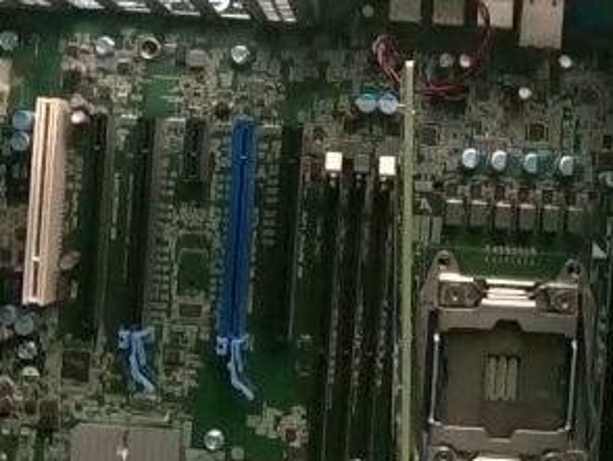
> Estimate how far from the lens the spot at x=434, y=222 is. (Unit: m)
approximately 0.349 meters
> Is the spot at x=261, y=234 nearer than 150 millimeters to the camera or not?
no
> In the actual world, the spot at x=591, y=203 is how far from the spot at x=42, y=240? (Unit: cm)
approximately 23.1 centimeters
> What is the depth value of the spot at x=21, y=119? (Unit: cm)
approximately 35.0 centimeters
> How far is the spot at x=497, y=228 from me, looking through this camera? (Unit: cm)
approximately 34.6 centimeters
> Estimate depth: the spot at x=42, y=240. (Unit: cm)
approximately 34.8 centimeters
